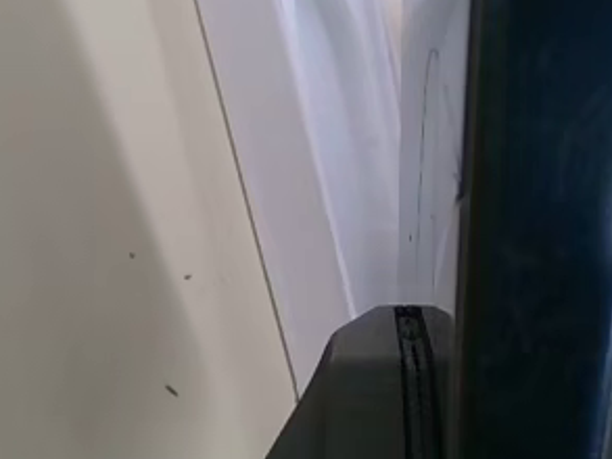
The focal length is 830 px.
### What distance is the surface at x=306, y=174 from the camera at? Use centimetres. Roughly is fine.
About 22 centimetres

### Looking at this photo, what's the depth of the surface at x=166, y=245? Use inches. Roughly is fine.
About 7 inches

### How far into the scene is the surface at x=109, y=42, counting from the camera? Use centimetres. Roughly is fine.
About 18 centimetres

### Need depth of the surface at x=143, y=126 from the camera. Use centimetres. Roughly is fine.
About 18 centimetres

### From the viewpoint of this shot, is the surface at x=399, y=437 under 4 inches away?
Yes

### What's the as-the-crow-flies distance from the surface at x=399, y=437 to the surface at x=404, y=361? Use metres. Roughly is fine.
About 0.01 metres

